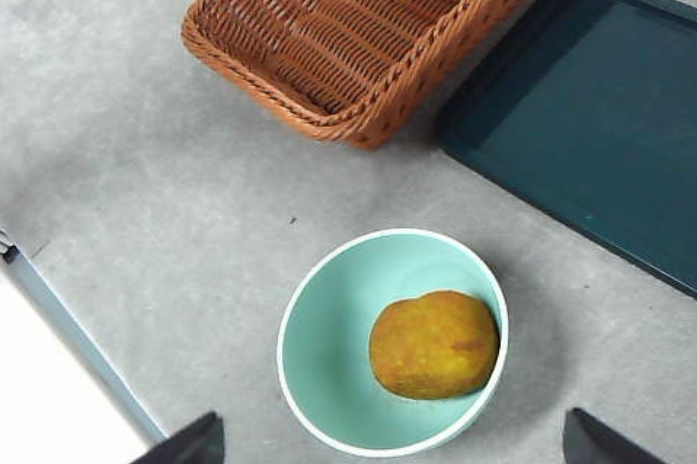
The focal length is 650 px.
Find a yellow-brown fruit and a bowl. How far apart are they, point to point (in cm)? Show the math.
Yellow-brown fruit: pixel (435, 344), depth ≈ 32.0 cm
Bowl: pixel (316, 349), depth ≈ 35.7 cm
Difference in the image plane ≈ 6.3 cm
Depth difference = 35.7 − 32.0 = 3.7 cm
Straight-line distance = √(difference in the image plane² + depth difference²) = √(6.3² + 3.7²) = 7.3 cm
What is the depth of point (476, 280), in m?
0.34
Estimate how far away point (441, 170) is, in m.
0.42
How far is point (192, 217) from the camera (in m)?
0.47
